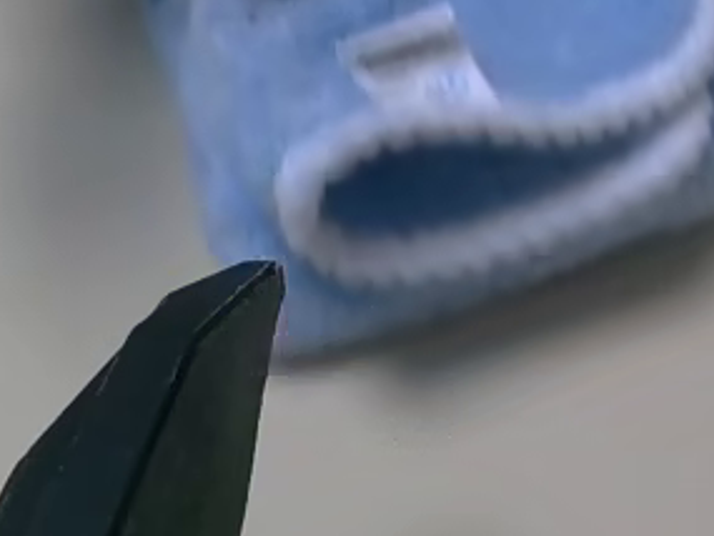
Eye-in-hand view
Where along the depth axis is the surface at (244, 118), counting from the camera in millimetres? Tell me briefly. 203 millimeters from the camera.
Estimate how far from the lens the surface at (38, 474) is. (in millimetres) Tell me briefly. The camera is 84 millimeters from the surface at (38, 474).
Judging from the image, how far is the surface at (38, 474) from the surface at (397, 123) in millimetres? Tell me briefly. Roughly 108 millimeters.
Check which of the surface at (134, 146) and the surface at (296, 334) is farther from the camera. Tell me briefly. The farther one is the surface at (134, 146).
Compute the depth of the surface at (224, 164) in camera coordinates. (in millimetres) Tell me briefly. 204 millimeters.
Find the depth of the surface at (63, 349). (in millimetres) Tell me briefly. Maybe 197 millimeters.
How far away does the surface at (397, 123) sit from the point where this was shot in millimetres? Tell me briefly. 177 millimeters or so.
